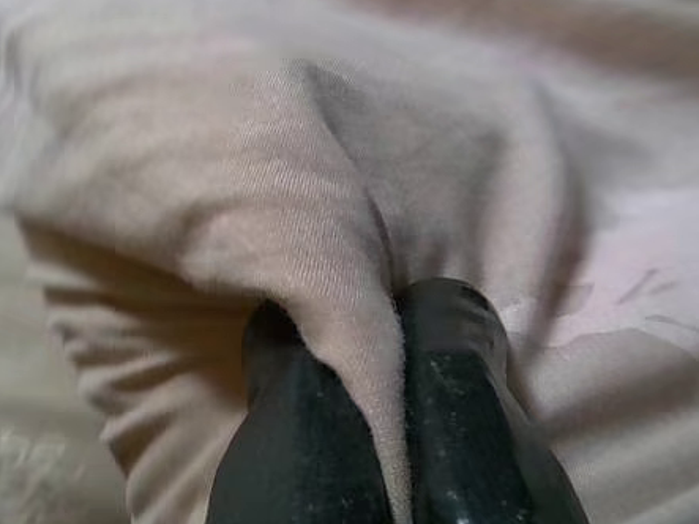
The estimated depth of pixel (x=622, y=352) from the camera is 11.3 centimeters.
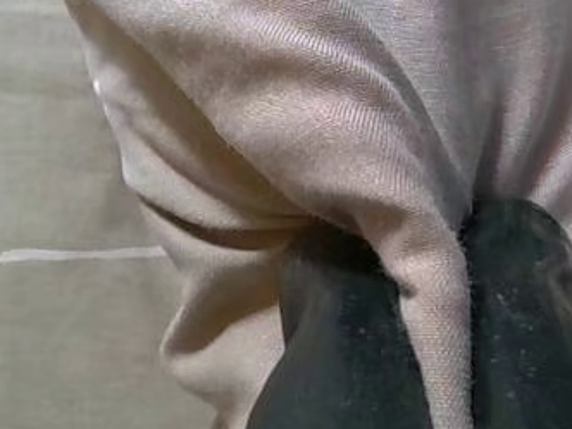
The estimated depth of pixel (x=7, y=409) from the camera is 17.8 centimeters.
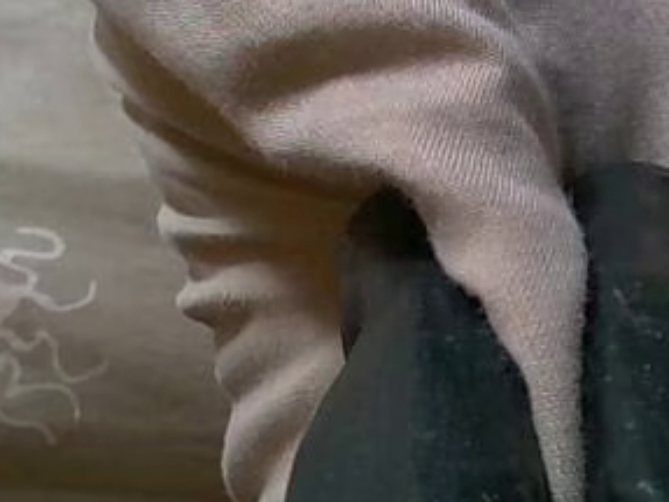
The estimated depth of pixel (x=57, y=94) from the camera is 23.2 centimeters.
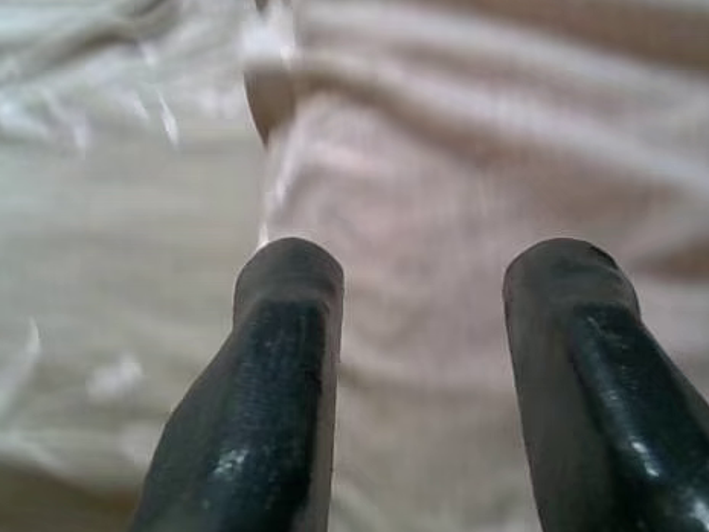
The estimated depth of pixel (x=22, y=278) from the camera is 35.0 centimeters.
